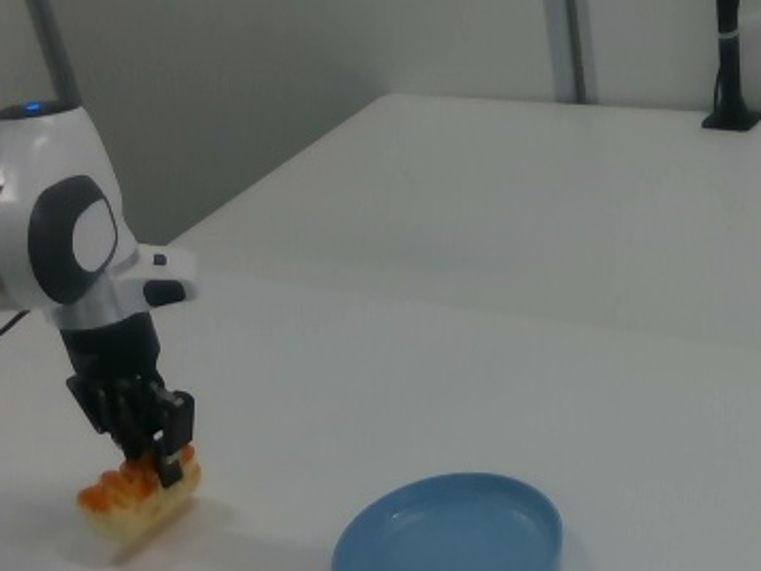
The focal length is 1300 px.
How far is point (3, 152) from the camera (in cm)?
98.5
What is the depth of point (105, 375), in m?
1.111
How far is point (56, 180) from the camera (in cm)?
98.1
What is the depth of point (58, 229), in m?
0.955
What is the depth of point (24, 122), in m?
0.993
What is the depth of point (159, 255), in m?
1.112
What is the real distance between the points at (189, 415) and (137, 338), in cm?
8.4
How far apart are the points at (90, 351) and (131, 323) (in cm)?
4.1
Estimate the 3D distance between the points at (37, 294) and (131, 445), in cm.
27.1
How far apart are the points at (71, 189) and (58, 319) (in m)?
0.142
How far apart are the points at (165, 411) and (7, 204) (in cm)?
24.2
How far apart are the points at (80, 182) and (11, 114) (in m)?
0.077
